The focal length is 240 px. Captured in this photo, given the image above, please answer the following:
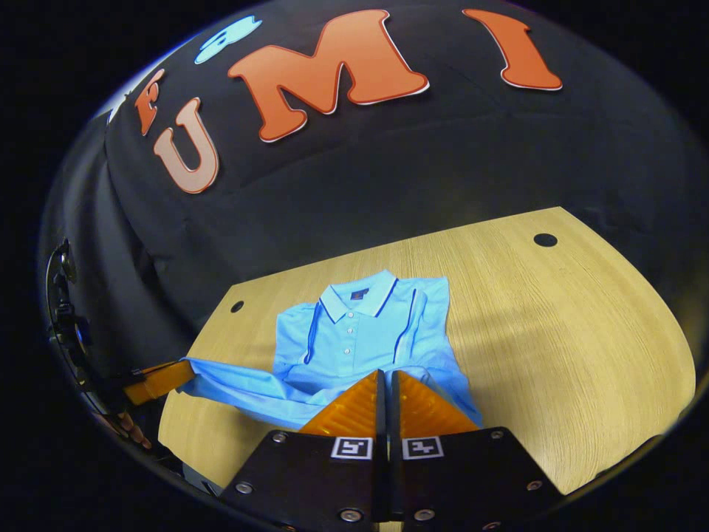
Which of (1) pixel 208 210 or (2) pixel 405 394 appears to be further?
(1) pixel 208 210

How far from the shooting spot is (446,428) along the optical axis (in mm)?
73

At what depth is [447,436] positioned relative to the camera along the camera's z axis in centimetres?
6.1

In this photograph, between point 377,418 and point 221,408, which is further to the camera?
point 221,408

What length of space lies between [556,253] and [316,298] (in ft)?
1.741

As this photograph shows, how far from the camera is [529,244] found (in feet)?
1.304

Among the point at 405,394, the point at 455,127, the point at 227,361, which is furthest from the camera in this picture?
the point at 227,361

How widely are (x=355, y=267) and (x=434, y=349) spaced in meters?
0.327

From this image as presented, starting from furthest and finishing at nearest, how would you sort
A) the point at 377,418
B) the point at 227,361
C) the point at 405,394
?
the point at 227,361
the point at 405,394
the point at 377,418

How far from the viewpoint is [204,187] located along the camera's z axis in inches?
20.22

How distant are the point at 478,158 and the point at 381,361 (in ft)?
1.545

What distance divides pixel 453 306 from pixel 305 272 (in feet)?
1.414

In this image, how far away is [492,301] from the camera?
0.330m

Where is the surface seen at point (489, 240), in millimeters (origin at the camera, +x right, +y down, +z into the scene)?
(298, -67, 464)

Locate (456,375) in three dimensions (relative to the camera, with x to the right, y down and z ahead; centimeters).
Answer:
(12.1, 15.4, 24.3)

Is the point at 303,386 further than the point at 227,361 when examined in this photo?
No

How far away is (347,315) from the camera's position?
42.8 cm

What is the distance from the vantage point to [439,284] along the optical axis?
405 millimetres

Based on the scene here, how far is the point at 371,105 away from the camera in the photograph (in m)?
0.344

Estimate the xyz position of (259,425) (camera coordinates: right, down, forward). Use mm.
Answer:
(-163, 281, 272)

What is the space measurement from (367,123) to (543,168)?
406 millimetres

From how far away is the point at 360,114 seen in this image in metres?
0.361

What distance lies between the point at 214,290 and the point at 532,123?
1.102 m
